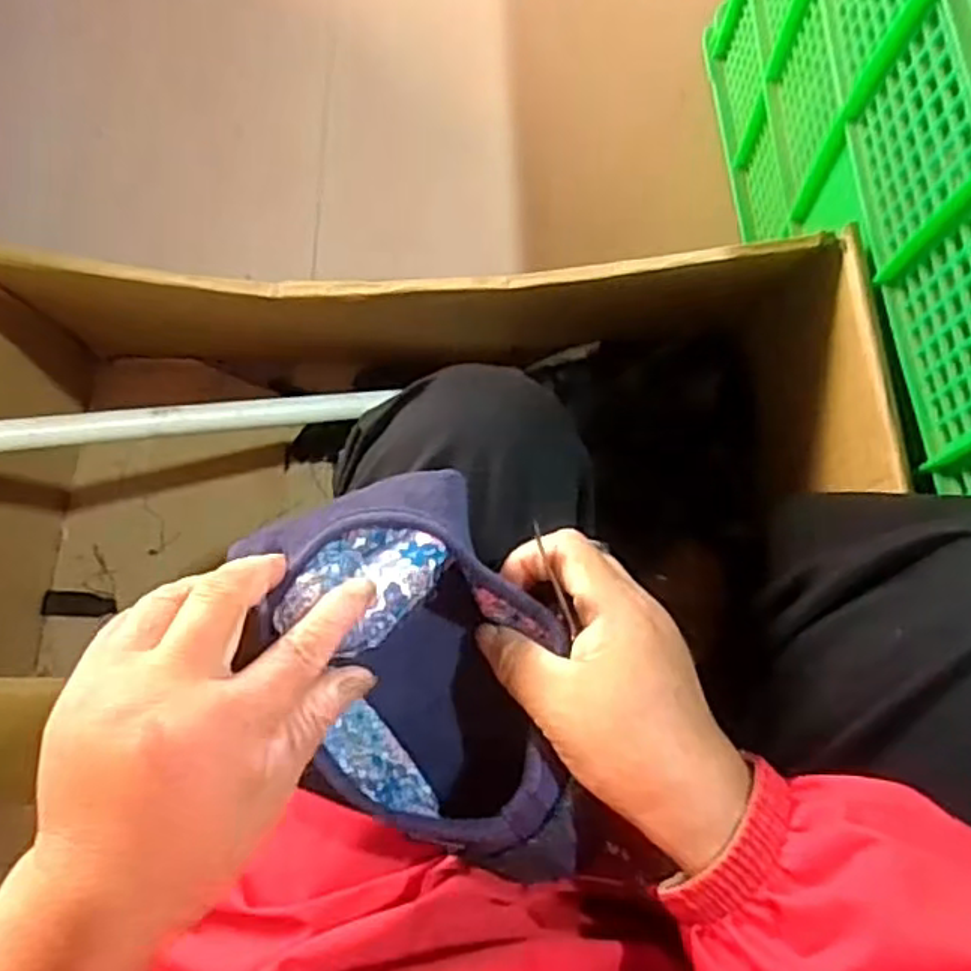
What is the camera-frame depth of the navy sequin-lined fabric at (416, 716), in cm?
36.9
